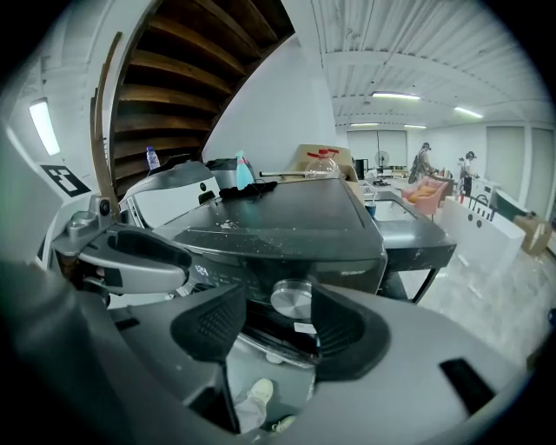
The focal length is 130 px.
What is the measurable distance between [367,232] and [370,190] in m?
1.80

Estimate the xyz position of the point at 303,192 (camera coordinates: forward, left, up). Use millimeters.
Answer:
(405, -82, 85)

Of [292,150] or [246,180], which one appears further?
[292,150]

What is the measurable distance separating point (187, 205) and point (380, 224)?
1.07 metres

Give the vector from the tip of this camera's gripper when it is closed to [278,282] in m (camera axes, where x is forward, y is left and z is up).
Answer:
(0.049, -0.008, -0.027)

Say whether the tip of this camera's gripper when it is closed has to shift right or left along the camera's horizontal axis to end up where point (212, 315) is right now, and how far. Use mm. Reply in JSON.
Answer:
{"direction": "left", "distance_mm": 28}

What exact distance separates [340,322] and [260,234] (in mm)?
159

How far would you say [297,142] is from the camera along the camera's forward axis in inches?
53.50

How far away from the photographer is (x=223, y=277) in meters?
0.19

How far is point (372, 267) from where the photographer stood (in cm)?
11.8

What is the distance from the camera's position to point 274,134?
135.3 centimetres

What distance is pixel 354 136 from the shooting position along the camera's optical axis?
4.85 m

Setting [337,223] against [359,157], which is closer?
[337,223]

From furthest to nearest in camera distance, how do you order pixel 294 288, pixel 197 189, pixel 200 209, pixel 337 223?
1. pixel 197 189
2. pixel 200 209
3. pixel 337 223
4. pixel 294 288

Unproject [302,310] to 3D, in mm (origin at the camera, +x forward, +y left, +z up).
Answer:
(143, -31, -114)

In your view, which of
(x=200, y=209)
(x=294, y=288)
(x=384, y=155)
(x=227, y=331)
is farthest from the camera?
(x=384, y=155)

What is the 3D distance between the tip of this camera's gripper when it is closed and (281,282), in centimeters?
5.3

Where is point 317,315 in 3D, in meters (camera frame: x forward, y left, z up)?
(0.085, -0.031, -0.074)

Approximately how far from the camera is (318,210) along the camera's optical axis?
0.25 m

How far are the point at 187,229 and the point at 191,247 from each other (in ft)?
0.38

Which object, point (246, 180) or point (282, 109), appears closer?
point (246, 180)

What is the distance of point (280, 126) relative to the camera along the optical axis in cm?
130.0

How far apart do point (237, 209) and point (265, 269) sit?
23.7cm

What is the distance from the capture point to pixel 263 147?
1451 mm

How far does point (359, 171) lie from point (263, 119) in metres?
5.79

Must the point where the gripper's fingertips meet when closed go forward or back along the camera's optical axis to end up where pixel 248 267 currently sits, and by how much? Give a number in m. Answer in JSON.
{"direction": "forward", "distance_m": 0.057}

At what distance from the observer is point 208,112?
121.3 cm
